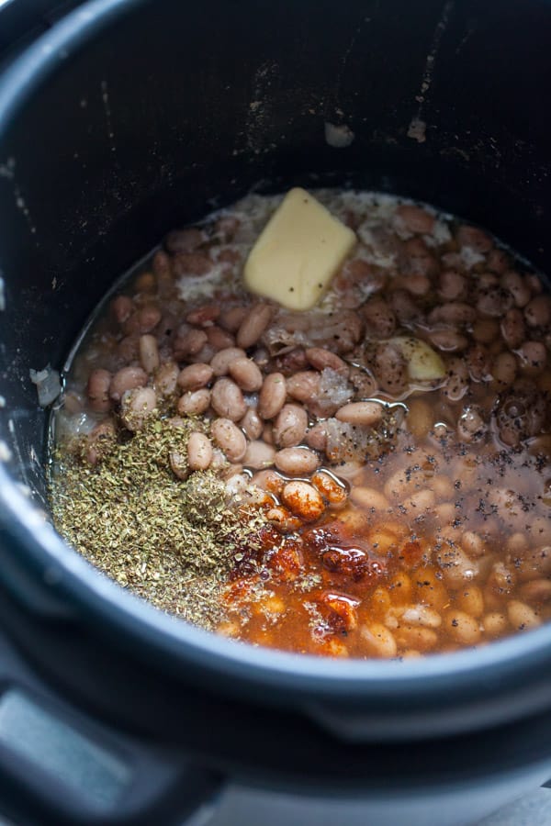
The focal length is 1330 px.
Find the true width of the butter pat @ (297, 252). Report lengths in centimeters. Roughly is fine.
3 cm
what is distance of the butter pat @ (297, 252) to the camera
Report lengths in centimeters. Roughly is fine.
40 cm
